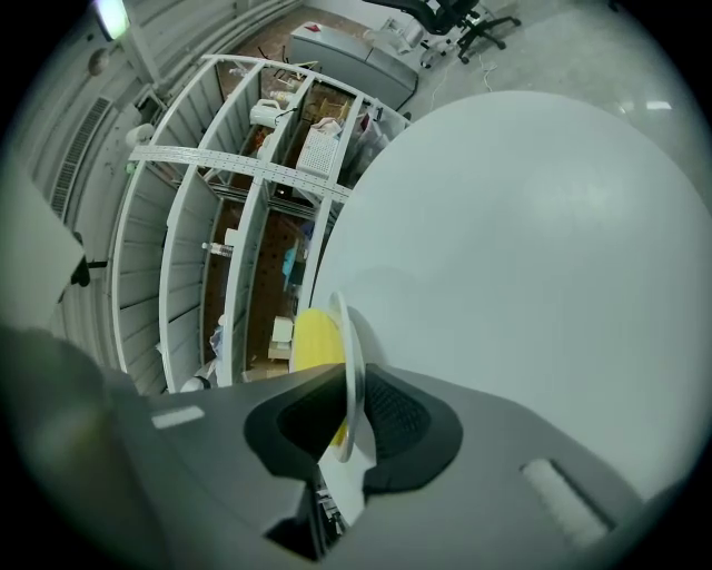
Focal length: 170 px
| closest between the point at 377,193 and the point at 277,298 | point at 377,193 |
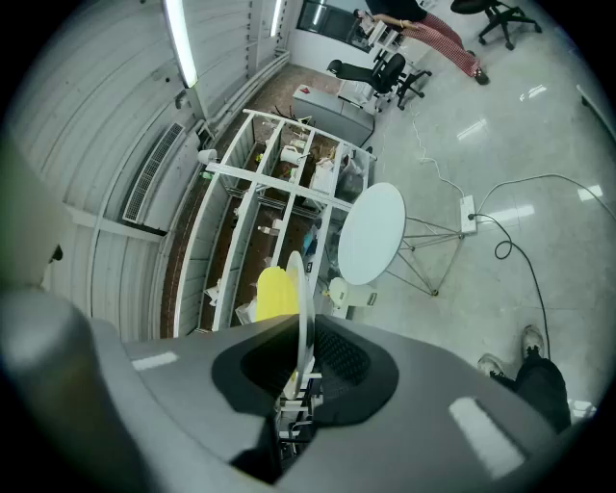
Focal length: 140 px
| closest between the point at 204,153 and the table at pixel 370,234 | table at pixel 370,234 |
